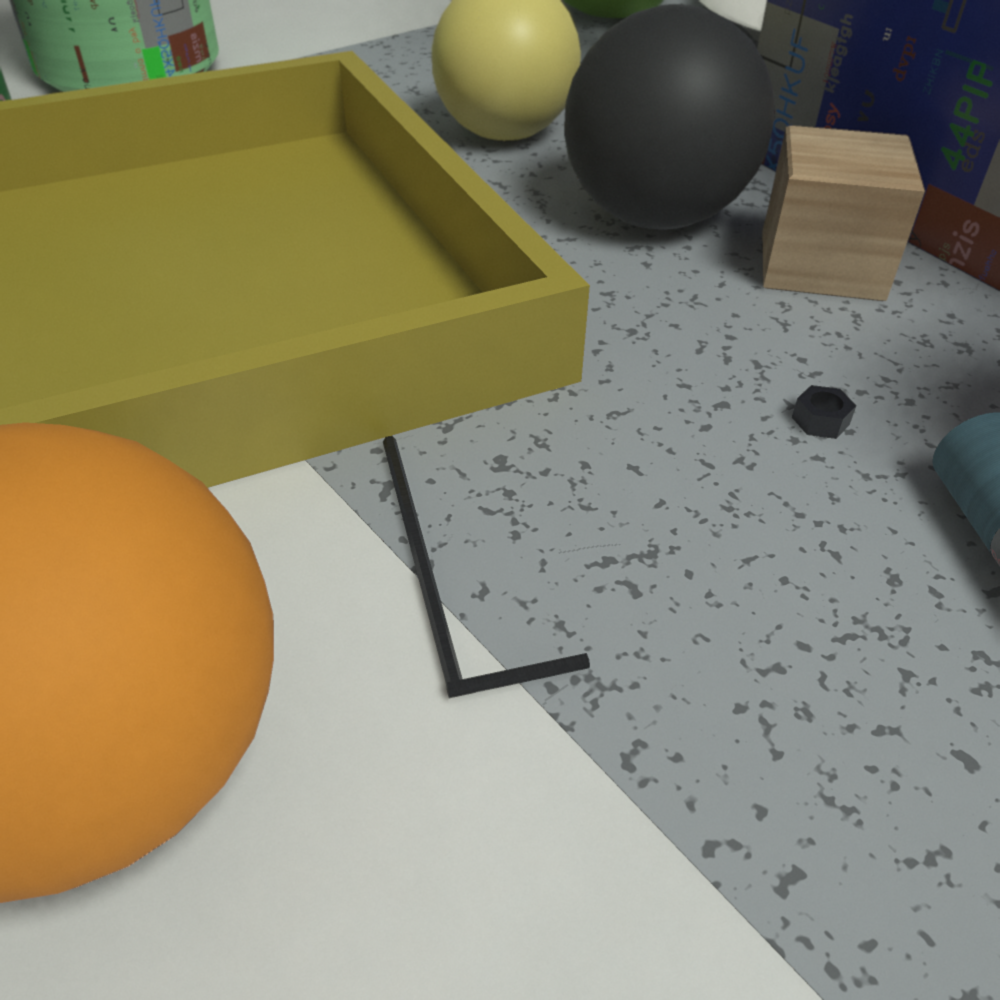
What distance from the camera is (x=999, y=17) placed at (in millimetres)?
258

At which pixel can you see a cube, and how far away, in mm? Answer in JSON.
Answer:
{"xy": [840, 212], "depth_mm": 267}

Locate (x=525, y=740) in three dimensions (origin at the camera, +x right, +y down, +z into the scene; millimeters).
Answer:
(5, 45, 173)

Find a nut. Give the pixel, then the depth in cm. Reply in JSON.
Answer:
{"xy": [823, 411], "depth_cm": 23.4}

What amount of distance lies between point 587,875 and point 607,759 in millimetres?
22

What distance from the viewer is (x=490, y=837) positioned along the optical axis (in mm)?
160

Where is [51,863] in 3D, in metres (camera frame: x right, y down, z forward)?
(-0.060, 0.048, 0.123)

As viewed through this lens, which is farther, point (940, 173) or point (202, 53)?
point (202, 53)

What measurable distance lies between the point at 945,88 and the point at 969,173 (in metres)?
0.03

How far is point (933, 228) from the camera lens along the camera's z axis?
11.79 inches

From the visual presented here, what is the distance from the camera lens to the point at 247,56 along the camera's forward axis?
43.4cm

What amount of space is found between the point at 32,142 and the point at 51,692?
27.4 centimetres

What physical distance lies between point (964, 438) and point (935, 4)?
148 millimetres

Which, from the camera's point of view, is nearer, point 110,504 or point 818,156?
point 110,504

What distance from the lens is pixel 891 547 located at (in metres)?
0.21

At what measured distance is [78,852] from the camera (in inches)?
4.87

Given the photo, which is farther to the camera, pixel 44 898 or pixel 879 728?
pixel 879 728

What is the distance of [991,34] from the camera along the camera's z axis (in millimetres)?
261

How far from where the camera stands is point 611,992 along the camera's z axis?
0.465 feet
